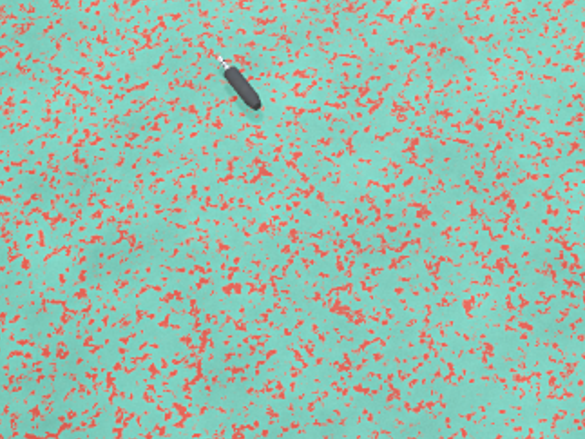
### How far away does the plug at (241, 86) sit from the point where this was shot? Round it.
89 centimeters

### What's the distance from my viewpoint to the spot at (399, 8)? Round it.
91 centimeters

### If I'm looking through this camera, how far away is the spot at (254, 68)? Round it.
91 centimeters

### Depth reading at the spot at (259, 240)? Round it.
84 centimeters

### Camera-to-spot at (285, 180) range? Round it.
86 centimeters

